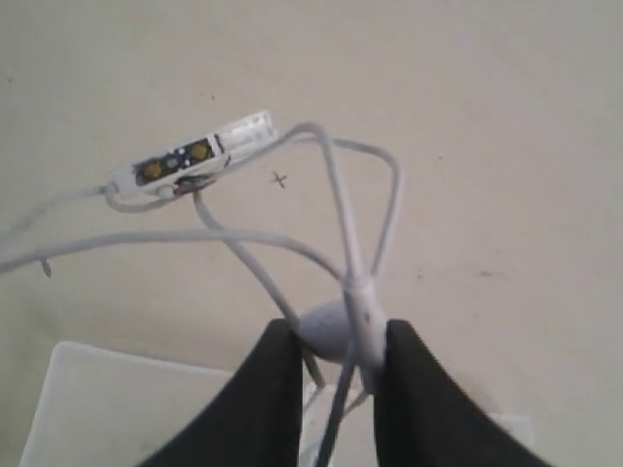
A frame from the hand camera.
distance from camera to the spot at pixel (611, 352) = 0.27 meters
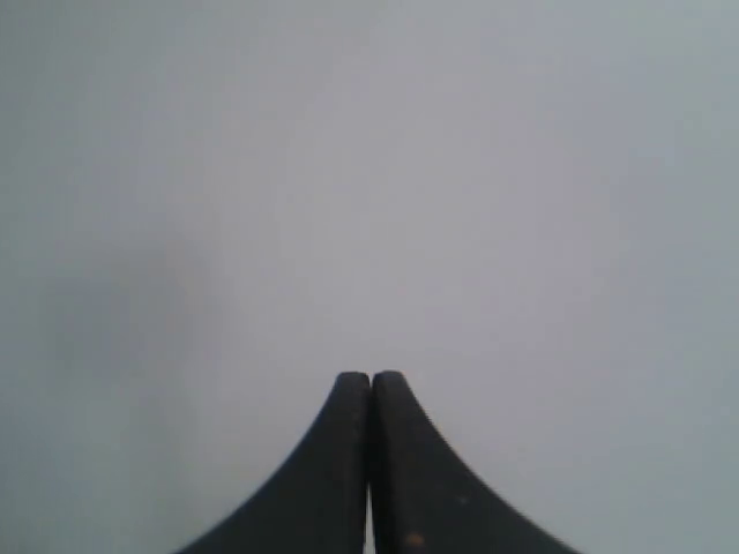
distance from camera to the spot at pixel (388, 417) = 0.10 meters
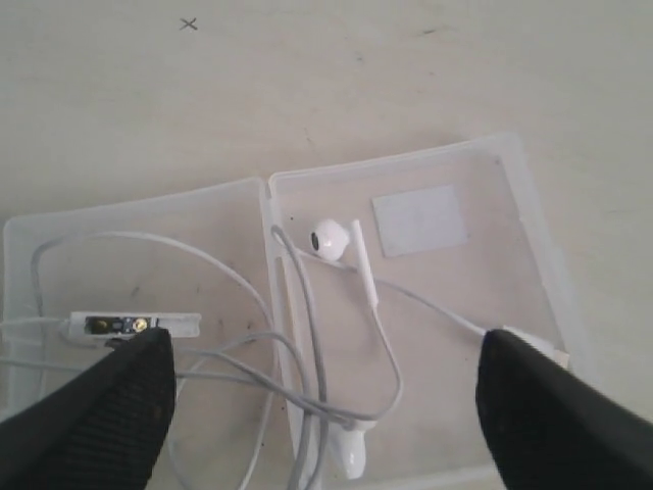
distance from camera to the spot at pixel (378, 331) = 0.18 meters
